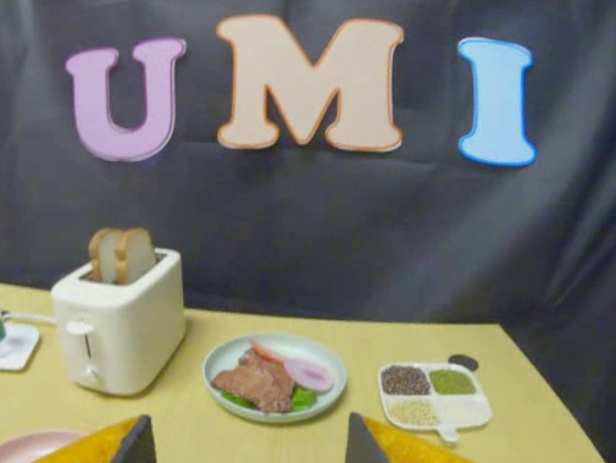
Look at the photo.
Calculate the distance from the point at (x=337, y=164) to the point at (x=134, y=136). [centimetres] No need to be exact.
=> I get 42 cm.
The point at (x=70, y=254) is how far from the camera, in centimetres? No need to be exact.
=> Depth: 81 cm.
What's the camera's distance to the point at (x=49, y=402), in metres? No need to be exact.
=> It's 0.40 m away.
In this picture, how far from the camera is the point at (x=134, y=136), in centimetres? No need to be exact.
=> About 75 cm.
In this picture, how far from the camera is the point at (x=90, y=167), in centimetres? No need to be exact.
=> That's 77 cm.
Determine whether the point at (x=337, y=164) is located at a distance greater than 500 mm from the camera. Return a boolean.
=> True
